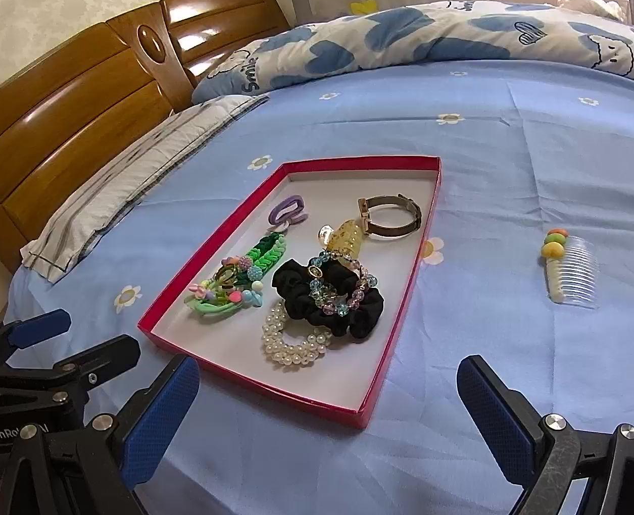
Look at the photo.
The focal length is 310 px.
How far is pixel 386,198 to pixel 126,260?
a) 15 in
b) 66 in
c) 7 in
d) 31 in
a)
Tell me how much more distant pixel 447,64 is than pixel 196,305.
a) 17 in
b) 31 in
a)
What distance separates pixel 243,37 from the camera?
a) 48 in
b) 24 in
a)
Would you say pixel 234,469 or pixel 544,111 is farther from the camera?
a) pixel 544,111
b) pixel 234,469
a)
Please tell me the depth of pixel 126,260 as seen from the camera.
a) 24 in
b) 11 in
c) 16 in
c)
